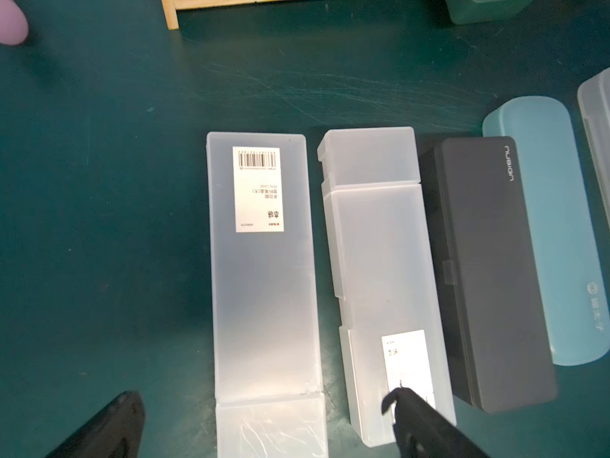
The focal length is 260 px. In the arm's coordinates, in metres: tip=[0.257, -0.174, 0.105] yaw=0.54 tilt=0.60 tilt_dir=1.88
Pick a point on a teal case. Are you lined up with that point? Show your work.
Teal case: at (533, 120)
Where the gripper would land if lowered vertically: (252, 338)
Gap right in the image ~ 0.242 m
Gap up in the image ~ 0.159 m
Image right, in the arm's axes = (cos(yaw), sin(yaw)) = (cos(0.54), sin(0.54)) = (0.858, 0.514)
Image up, in the arm's axes = (-sin(yaw), cos(yaw)) = (-0.514, 0.858)
Move = gap right * image right + gap up * image up = 0.242 * (0.858, 0.514) + 0.159 * (-0.514, 0.858) = (0.126, 0.261) m
Target = tip + move = (0.257, -0.174) + (0.126, 0.261) = (0.383, 0.087) m
Distance to move = sqrt(0.126**2 + 0.261**2) = 0.290 m
Lined up (within 0.02 m)? 0.290 >= 0.02, so no
